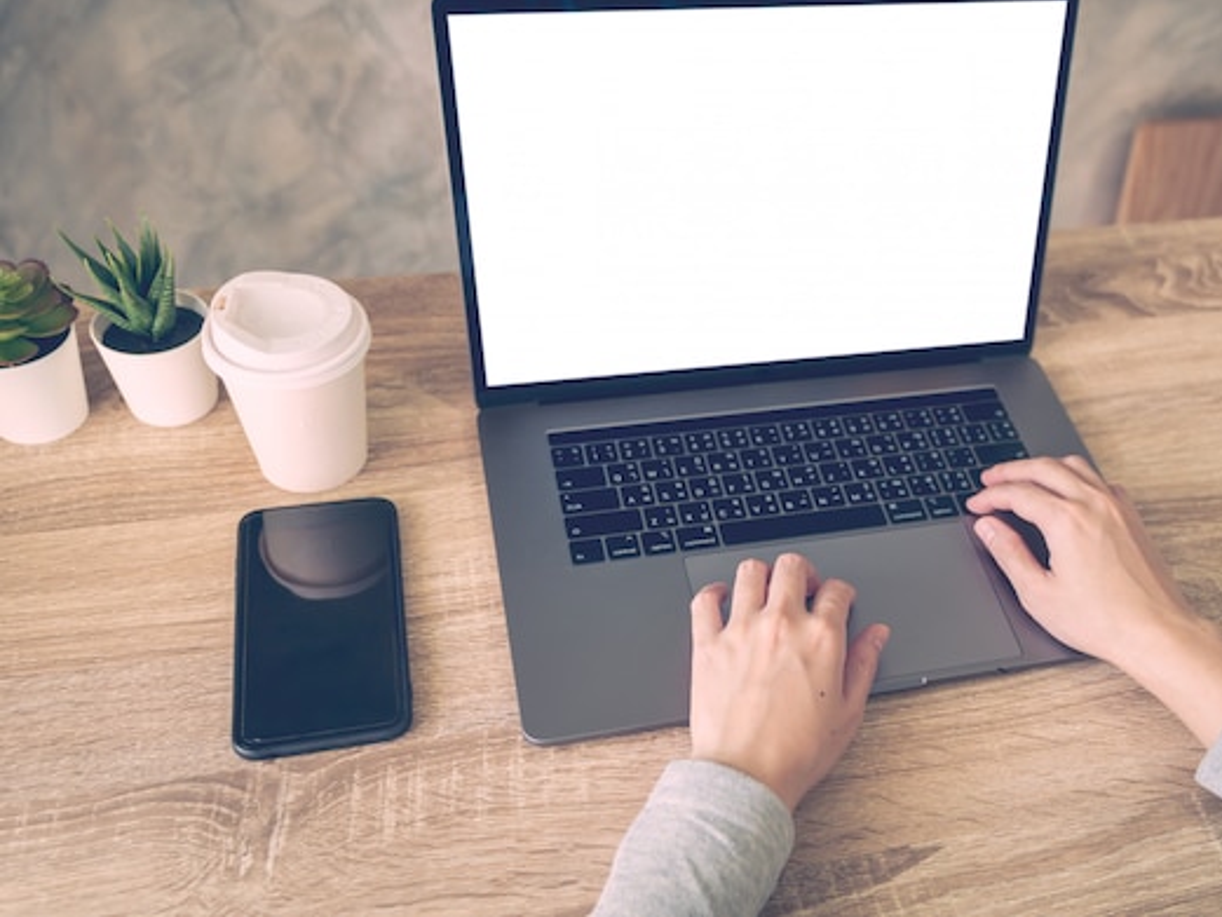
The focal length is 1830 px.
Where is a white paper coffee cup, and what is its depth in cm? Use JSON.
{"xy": [294, 374], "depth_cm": 93.6}
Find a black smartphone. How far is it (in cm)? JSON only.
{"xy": [320, 629], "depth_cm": 91.9}
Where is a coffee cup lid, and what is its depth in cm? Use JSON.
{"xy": [284, 324], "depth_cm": 95.9}
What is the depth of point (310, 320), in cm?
95.8
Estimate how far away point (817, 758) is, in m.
0.870
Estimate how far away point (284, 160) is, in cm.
131.5
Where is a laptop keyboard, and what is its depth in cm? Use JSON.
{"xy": [775, 474], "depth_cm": 100.6}
